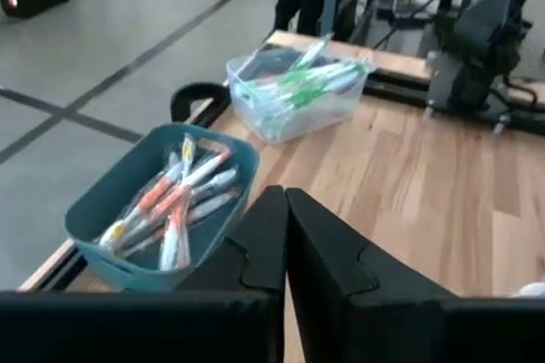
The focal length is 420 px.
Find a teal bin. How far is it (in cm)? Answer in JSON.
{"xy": [132, 274], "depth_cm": 38.5}
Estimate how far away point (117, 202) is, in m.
0.472
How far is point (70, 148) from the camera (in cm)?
195.4
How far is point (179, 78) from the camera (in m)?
2.485
